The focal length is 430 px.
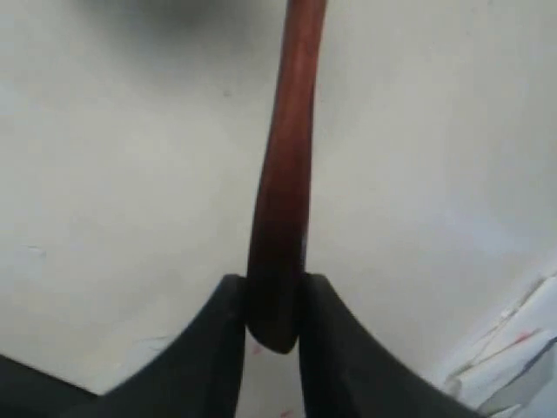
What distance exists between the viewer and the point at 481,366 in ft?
1.72

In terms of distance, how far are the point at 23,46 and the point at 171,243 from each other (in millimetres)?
122

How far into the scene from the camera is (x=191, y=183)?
0.767 ft

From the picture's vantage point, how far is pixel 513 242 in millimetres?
455

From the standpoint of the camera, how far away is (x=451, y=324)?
1.548ft

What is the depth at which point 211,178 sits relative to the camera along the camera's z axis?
0.784 ft

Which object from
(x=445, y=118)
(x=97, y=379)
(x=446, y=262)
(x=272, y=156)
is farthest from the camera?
(x=446, y=262)

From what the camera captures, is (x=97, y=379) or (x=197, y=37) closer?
(x=197, y=37)

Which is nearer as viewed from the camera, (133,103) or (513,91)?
(133,103)

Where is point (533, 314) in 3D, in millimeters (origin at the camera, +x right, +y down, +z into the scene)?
(315, 152, 533)

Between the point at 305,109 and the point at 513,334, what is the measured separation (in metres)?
0.55

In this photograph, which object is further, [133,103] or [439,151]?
[439,151]

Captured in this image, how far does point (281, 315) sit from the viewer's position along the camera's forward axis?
0.318 ft

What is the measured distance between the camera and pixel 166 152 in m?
0.22

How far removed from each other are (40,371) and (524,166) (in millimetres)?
409

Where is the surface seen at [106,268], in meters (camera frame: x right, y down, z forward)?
(-0.092, 0.042, 0.233)

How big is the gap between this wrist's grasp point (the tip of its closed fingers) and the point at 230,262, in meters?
0.16

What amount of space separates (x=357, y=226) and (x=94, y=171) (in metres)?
0.19

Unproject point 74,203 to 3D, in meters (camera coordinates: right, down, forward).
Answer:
(-0.098, 0.006, 0.208)

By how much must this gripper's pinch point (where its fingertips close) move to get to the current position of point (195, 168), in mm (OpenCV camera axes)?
(-44, -44, 111)

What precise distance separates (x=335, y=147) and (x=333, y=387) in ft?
0.70

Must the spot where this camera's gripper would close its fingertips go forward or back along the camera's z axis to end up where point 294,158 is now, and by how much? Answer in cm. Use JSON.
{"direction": "back", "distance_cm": 1.9}

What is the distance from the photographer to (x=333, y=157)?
0.28 metres

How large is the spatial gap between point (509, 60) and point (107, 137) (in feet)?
0.93

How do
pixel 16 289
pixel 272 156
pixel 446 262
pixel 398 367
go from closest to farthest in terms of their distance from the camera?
1. pixel 398 367
2. pixel 272 156
3. pixel 16 289
4. pixel 446 262

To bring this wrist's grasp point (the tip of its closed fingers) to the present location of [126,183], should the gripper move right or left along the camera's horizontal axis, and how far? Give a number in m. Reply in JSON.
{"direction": "left", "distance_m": 0.075}

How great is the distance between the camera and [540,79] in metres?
0.35
